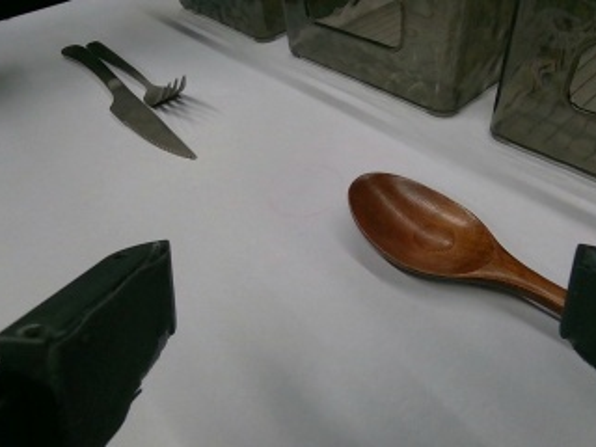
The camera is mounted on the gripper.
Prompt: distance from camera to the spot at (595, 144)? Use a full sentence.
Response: The spot at (595, 144) has a depth from the camera of 0.173 m.

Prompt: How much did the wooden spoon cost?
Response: Can't tell from the photo.

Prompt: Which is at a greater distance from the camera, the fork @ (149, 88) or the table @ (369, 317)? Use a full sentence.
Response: From the camera's viewpoint, the farther of the fork @ (149, 88) and the table @ (369, 317) is the fork.

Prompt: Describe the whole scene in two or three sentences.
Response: A brown wooden spoon lies on a white surface at the right, while a metal knife and fork lie close together at the upper left. Several dark, see-through containers stand along the top edge. The dark fingers of a gripper show at the lower left and the right edge.

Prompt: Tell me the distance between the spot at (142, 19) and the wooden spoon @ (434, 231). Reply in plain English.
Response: Straight-line distance, the spot at (142, 19) to the wooden spoon @ (434, 231): 0.393 m.

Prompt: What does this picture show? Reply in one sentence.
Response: It shows a wooden spoon, a knife and a fork on a white surface in front of some translucent containers, seen between the dark fingers of a gripper.

